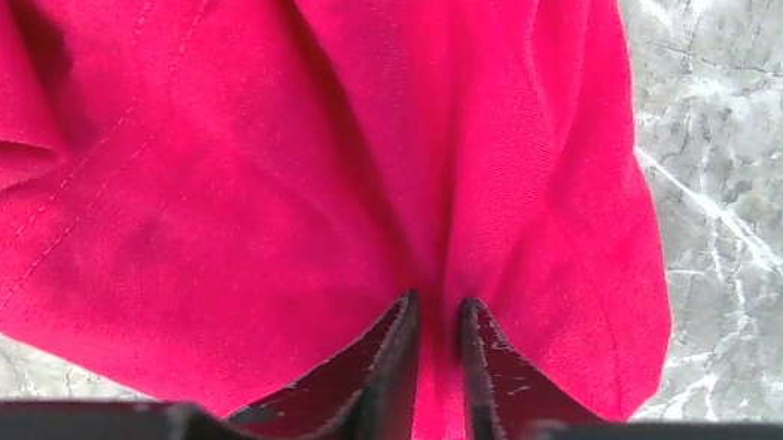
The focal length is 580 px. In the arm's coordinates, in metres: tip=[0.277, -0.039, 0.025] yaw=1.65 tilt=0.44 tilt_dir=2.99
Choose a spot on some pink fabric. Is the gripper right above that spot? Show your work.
Pink fabric: pixel (289, 103)
Going straight down, the gripper lands at: (440, 310)
Offset right in the picture: about -0.030 m
Offset up in the picture: about 0.056 m
Picture right, in the arm's axes = (cos(yaw), sin(yaw)) = (cos(1.65), sin(1.65)) = (-0.079, 0.997)
Picture up, in the arm's axes = (-sin(yaw), cos(yaw)) = (-0.997, -0.079)
Move = offset right * picture right + offset up * picture up = -0.030 * (-0.079, 0.997) + 0.056 * (-0.997, -0.079) = (-0.053, -0.034) m
New position = tip + move = (0.277, -0.039) + (-0.053, -0.034) = (0.224, -0.073) m
Distance to move = sqrt((-0.053)^2 + (-0.034)^2) = 0.063 m
Lined up (within 0.02 m)? 0.063 >= 0.02, so no
